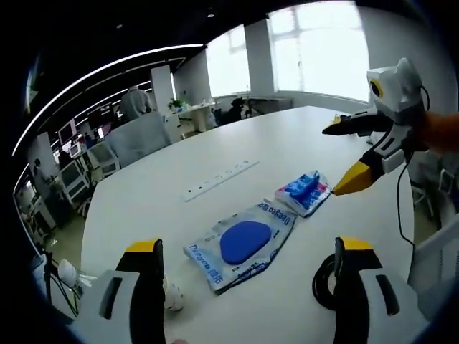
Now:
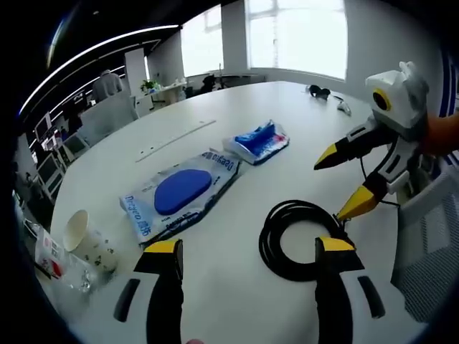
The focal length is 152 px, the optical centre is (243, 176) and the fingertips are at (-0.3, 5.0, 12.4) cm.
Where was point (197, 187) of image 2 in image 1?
[260, 240]
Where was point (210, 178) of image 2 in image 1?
[270, 231]
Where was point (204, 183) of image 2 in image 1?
[266, 237]
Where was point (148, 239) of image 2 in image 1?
[222, 286]
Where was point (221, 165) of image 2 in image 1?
[278, 218]
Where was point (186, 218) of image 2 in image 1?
[254, 268]
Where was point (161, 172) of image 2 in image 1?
[221, 221]
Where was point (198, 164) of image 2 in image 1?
[256, 216]
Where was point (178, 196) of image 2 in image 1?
[243, 248]
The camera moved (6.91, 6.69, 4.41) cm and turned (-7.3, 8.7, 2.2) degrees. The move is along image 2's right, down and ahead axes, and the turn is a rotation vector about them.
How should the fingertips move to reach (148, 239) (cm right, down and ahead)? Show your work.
Match in image 1: (222, 286)
Lens distortion: too large to triangulate
Depth ~ 16.2 cm
Right of the camera ~ -12.7 cm
Down from the camera ~ 8.5 cm
Offset = (right, down, depth) - fingertips = (-12.7, 8.5, 16.2) - (-0.3, 5.0, 12.4) = (-12.4, 3.5, 3.8) cm
Between the fingers? no
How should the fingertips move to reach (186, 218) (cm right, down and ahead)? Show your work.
Match in image 1: (254, 268)
Lens distortion: too large to triangulate
Depth ~ 19.5 cm
Right of the camera ~ -8.0 cm
Down from the camera ~ 5.9 cm
Offset = (right, down, depth) - fingertips = (-8.0, 5.9, 19.5) - (-0.3, 5.0, 12.4) = (-7.7, 0.9, 7.1) cm
Between the fingers? no
